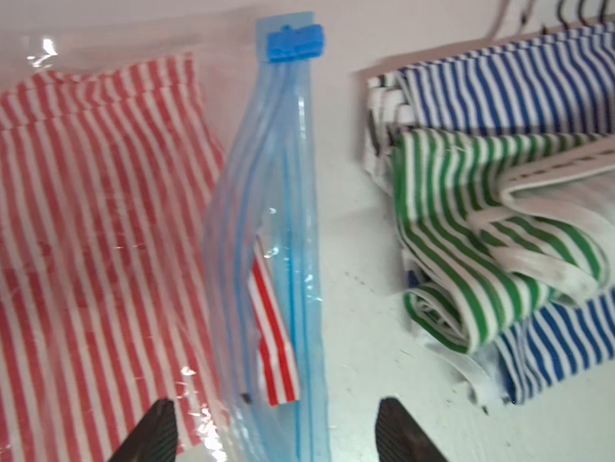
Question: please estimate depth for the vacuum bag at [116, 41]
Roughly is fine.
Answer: From where the picture was taken, the vacuum bag at [116, 41] is about 24 cm away.

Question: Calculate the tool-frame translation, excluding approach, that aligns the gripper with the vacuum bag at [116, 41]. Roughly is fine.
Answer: The alignment correction needed for the vacuum bag at [116, 41] in gripper coordinates is 10 cm to the left and 8 cm up.

